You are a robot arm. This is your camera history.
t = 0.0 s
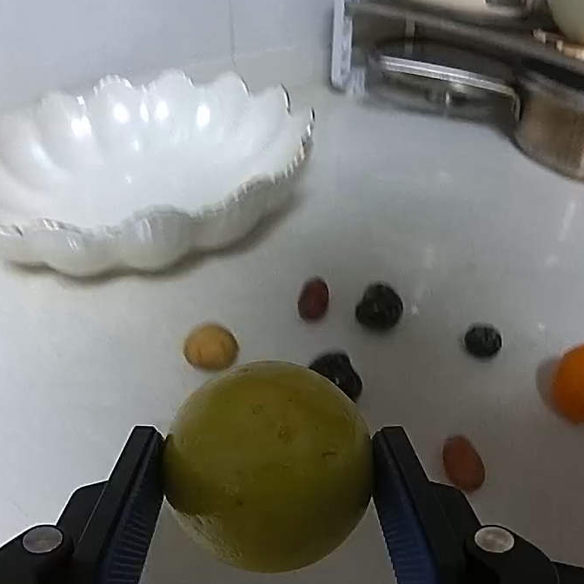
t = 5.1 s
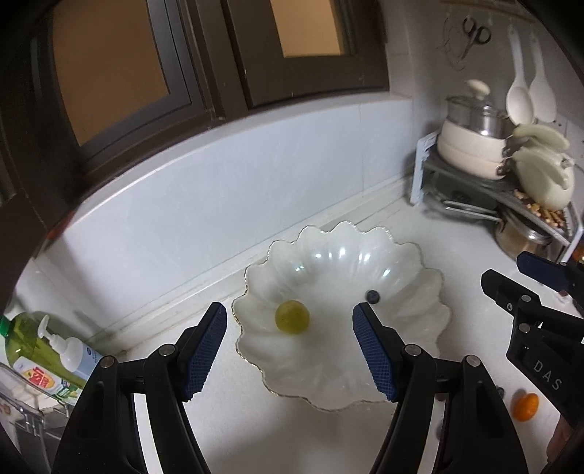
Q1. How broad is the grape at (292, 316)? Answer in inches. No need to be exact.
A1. 2 in

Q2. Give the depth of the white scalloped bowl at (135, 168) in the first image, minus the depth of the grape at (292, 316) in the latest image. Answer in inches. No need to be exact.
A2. 7 in

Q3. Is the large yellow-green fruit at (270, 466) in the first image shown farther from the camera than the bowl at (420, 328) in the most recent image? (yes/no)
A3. no

